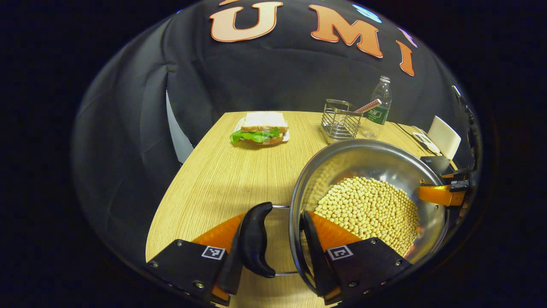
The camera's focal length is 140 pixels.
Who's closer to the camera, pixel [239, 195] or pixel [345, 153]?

pixel [345, 153]

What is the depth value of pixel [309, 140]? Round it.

32 cm

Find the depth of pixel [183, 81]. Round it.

42 cm

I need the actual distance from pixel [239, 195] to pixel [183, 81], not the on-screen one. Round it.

61 cm

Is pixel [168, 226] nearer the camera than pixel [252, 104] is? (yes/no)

yes

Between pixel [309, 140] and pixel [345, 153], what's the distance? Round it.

16 cm

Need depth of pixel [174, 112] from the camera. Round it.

52 cm

